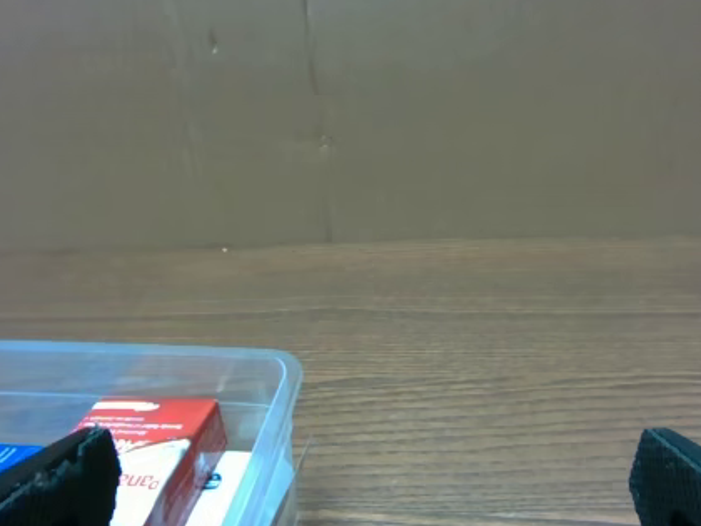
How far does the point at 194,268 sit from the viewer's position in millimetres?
619

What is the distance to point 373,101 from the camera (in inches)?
22.43

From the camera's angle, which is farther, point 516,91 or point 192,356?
point 516,91

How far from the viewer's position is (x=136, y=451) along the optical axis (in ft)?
0.849

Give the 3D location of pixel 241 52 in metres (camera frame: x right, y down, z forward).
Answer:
(-0.113, -0.218, 0.561)

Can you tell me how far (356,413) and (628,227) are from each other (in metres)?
0.407

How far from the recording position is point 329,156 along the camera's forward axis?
23.70 inches

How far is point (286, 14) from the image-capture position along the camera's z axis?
21.24 inches

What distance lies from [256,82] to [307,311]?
0.824 ft

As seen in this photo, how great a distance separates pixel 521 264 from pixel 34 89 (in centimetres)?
56.5

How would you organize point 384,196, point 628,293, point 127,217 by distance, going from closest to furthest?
1. point 628,293
2. point 384,196
3. point 127,217

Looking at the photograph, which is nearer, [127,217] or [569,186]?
[569,186]

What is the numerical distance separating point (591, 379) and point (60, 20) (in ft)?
2.002

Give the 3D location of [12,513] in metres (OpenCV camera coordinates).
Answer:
(-0.044, 0.033, 0.072)

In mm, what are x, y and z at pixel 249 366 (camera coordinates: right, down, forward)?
(-52, 53, 282)

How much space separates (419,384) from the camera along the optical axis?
0.402m

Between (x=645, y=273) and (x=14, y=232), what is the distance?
737 mm

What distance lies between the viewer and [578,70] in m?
0.533

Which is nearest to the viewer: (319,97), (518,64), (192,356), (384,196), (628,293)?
(192,356)

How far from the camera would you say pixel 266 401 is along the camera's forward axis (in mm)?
287

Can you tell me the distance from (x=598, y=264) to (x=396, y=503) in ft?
1.173

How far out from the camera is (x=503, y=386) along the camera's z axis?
15.41 inches
